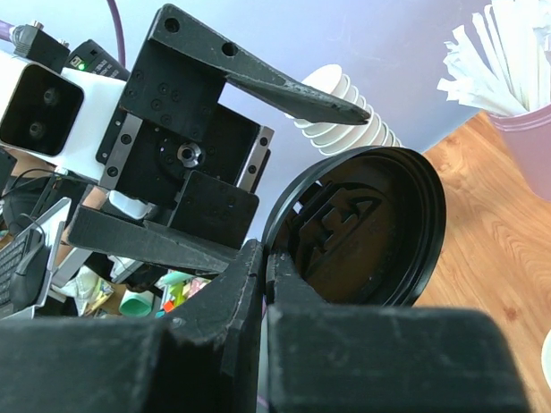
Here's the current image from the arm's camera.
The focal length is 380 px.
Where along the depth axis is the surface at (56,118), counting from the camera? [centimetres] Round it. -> 20 cm
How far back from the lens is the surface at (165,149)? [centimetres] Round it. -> 23 cm
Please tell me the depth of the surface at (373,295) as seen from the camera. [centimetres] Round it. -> 18 cm
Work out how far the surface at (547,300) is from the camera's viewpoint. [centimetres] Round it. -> 41 cm
